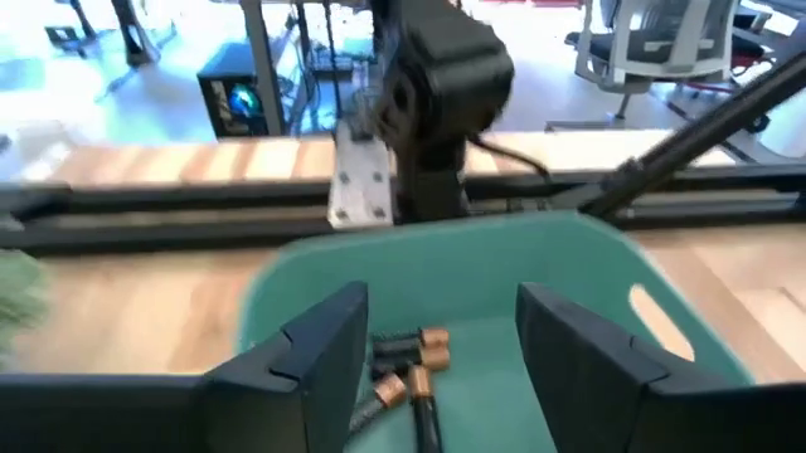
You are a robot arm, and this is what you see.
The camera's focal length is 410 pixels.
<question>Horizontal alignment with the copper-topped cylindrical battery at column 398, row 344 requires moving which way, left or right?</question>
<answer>Aligning the TCP with the copper-topped cylindrical battery at column 398, row 344 requires a shift to the left.</answer>
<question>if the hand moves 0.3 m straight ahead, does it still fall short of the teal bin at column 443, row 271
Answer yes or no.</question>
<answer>no</answer>
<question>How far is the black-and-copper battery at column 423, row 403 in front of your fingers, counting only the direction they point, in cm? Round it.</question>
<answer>In the pointing direction, the distance still to close between the jaws and the black-and-copper battery at column 423, row 403 is 8 cm.</answer>
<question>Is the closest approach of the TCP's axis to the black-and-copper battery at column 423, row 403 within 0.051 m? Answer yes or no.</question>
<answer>no</answer>
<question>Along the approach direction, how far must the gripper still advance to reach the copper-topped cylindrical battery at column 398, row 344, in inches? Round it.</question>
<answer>Looking down the gripper's axis, the fingertips are behind the copper-topped cylindrical battery at column 398, row 344 by 4 in.</answer>
